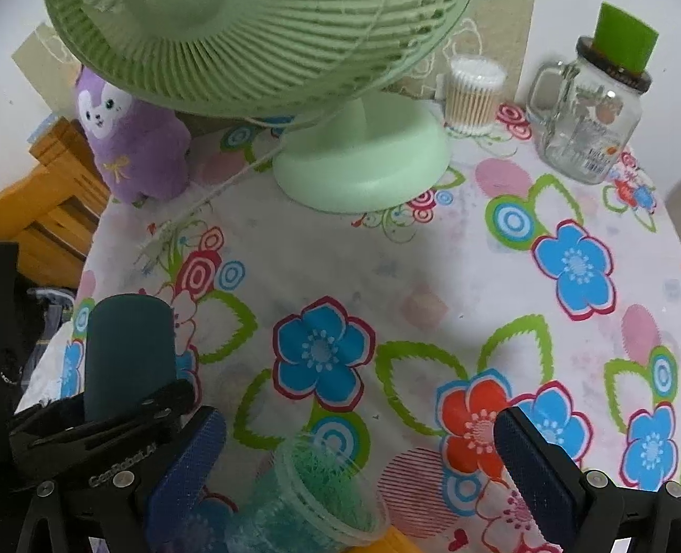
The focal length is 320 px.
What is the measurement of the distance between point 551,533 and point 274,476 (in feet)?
0.418

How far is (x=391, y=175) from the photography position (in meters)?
0.266

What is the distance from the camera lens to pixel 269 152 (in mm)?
308

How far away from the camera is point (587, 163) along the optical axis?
228 mm

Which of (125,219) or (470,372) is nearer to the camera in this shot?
(470,372)

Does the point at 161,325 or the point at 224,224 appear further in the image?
the point at 224,224

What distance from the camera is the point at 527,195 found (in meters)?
0.256

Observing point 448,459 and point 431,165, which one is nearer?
point 448,459

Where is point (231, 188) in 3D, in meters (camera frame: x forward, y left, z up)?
(0.319, 0.114, 0.095)

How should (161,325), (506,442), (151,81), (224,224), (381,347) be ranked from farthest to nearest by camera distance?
1. (224,224)
2. (381,347)
3. (161,325)
4. (151,81)
5. (506,442)

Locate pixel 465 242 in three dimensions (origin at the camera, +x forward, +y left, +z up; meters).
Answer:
(0.245, -0.099, 0.029)

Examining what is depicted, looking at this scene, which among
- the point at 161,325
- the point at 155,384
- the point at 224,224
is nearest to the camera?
the point at 155,384

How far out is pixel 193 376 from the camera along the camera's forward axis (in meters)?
0.235

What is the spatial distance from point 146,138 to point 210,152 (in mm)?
96

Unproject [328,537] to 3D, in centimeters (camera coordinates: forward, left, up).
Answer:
(12.4, 0.8, -13.1)

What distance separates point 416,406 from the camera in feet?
0.647

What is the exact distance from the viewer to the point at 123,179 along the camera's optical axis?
11.58 inches

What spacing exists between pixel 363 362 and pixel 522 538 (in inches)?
6.96

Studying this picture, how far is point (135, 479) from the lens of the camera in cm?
6.0

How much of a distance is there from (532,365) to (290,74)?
9.14 inches

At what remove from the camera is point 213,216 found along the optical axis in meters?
0.305

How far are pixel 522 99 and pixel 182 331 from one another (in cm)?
45.9

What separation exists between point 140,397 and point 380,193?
9.20 inches
